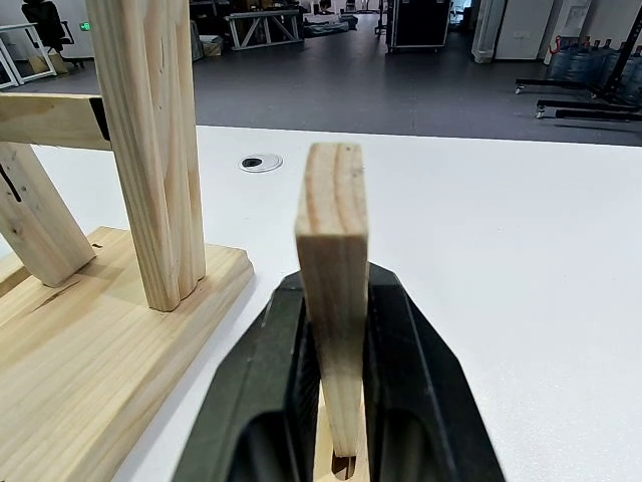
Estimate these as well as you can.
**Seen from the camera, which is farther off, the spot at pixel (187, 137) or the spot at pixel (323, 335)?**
It's the spot at pixel (187, 137).

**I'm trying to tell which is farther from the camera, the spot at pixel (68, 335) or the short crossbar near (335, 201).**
The farther one is the spot at pixel (68, 335).

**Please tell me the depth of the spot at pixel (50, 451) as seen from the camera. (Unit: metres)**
About 0.14 metres.

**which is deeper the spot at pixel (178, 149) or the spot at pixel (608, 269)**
That's the spot at pixel (608, 269).

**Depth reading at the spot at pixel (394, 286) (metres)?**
It's 0.07 metres away.

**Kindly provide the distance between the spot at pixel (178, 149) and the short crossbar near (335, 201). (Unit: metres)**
My estimate is 0.13 metres.

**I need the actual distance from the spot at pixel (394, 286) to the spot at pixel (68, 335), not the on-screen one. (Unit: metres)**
Roughly 0.21 metres.

